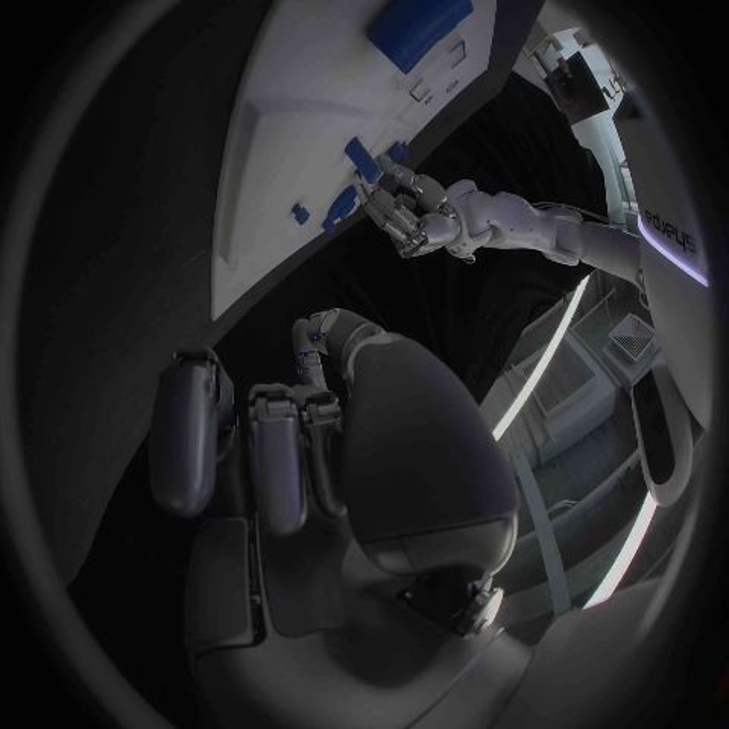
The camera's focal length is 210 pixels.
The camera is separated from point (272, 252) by 9.3 inches.
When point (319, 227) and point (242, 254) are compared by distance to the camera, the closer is point (242, 254).
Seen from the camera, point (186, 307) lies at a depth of 5.8 inches.
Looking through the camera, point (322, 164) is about 5.6 inches away.
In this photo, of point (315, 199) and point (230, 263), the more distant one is point (315, 199).
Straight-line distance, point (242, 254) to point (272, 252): 4.1 inches.
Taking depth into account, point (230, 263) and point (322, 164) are 4.0 inches apart.
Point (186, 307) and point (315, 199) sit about 6.3 inches from each other.
